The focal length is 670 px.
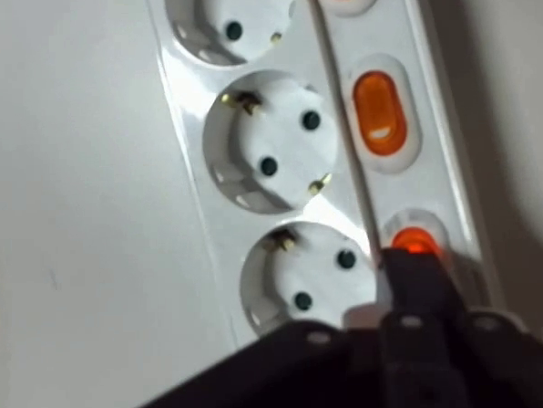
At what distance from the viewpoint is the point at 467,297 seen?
17.3 centimetres

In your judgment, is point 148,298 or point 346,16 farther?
point 148,298

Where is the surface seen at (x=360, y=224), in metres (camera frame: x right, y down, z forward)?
(0.024, 0.005, 0.180)

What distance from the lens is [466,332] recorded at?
12.4 centimetres

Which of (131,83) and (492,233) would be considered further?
(131,83)

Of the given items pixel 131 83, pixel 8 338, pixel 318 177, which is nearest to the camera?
pixel 318 177

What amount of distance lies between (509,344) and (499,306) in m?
0.059

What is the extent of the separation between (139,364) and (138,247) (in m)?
0.045

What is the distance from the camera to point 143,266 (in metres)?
0.246

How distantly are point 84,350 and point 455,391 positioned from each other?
0.631 feet

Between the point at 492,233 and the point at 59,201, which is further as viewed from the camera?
the point at 59,201

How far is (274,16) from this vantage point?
191 mm

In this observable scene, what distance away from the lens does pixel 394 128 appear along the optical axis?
0.175 meters

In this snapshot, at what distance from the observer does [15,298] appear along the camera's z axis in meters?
0.269

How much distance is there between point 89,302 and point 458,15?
0.547ft

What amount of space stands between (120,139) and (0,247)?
0.072 meters

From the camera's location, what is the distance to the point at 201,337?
241mm

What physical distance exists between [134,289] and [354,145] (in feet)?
0.363

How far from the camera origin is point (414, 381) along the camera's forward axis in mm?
100

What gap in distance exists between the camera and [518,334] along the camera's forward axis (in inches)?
4.91

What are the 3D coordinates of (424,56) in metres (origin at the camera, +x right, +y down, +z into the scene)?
(0.039, -0.038, 0.171)

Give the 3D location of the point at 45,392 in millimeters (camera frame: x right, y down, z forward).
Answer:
(-91, 75, 269)

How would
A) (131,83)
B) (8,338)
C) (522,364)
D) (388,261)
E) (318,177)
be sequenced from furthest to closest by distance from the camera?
(8,338)
(131,83)
(318,177)
(388,261)
(522,364)
